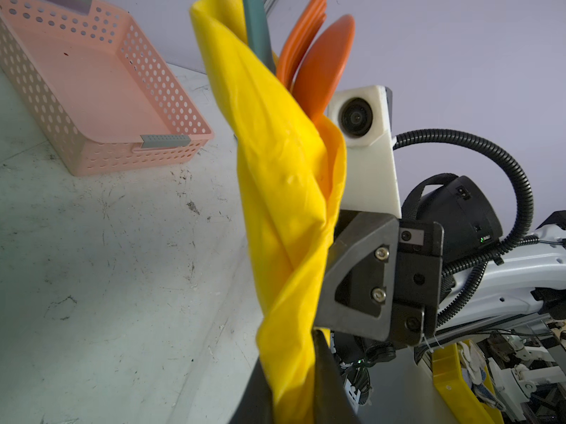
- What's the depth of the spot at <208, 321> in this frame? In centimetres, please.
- around 34.7 centimetres
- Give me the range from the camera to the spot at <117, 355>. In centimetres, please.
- around 26.4 centimetres
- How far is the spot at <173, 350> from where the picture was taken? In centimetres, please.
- around 30.0 centimetres
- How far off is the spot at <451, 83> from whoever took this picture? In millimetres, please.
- around 531 millimetres
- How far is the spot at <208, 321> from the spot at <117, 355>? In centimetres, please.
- around 10.9 centimetres
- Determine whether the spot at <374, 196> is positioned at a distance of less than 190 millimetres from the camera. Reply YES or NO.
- YES
